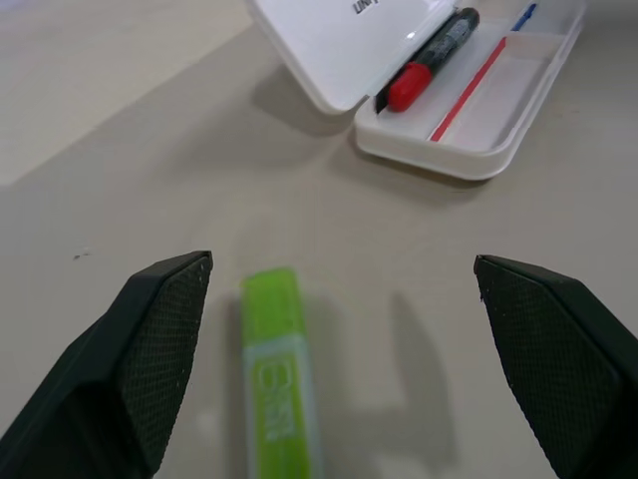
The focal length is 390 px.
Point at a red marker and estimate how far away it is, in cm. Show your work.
Position in the image: (453, 35)
Opposite edges: (422, 50), (442, 67)
Size in the image = √((442 − 422)² + (67 − 50)²) = 26 px
True size ≈ 1.7 cm
Distance = focal length × true size / size in the image = 390 × 1.7 / 26 = 25.5 cm
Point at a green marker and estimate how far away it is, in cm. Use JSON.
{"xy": [284, 451], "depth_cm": 12.5}
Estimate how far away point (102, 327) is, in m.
0.064
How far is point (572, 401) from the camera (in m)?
0.066
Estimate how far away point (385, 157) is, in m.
0.220
